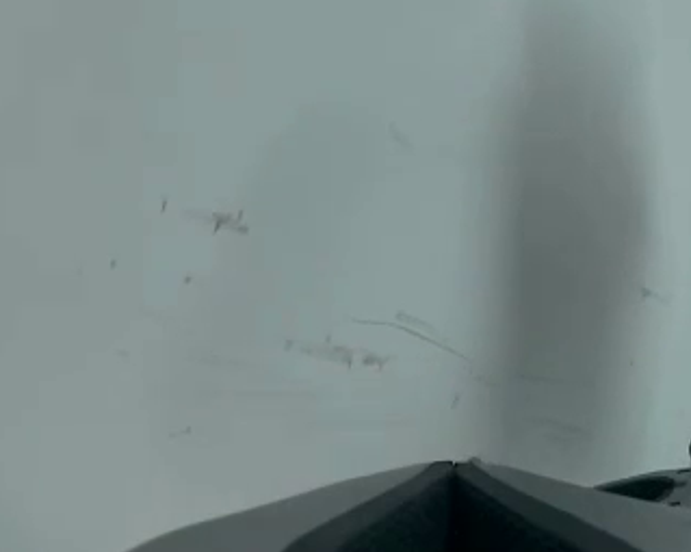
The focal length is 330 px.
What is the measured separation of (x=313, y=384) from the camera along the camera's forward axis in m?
0.272

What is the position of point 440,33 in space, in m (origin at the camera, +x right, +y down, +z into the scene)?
(0.071, -0.224, 0.257)

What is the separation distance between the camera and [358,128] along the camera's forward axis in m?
0.260

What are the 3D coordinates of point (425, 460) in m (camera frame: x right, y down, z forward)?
(0.071, 0.184, 0.290)

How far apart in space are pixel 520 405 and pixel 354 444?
182 mm

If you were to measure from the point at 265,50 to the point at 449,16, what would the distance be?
16.6cm

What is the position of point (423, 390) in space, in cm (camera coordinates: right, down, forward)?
(6.8, 10.6, 28.4)

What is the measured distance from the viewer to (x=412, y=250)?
10.72 inches

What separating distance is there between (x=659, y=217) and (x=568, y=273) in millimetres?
195

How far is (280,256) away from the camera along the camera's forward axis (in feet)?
0.862

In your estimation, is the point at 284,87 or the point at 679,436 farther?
the point at 679,436

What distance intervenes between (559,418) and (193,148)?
45.5 cm

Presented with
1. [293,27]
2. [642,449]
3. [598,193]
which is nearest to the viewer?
[293,27]

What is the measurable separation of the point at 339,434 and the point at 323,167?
8.84 inches

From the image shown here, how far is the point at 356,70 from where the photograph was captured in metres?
0.254

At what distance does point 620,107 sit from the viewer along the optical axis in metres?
0.282

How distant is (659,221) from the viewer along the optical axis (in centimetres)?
30.4

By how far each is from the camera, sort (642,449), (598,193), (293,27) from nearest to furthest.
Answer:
(293,27) < (598,193) < (642,449)

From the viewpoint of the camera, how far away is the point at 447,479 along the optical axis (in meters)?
0.089

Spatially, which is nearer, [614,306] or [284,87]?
[284,87]

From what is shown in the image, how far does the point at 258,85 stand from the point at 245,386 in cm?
23.5

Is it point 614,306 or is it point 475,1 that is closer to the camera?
point 475,1

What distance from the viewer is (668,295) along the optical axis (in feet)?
1.039
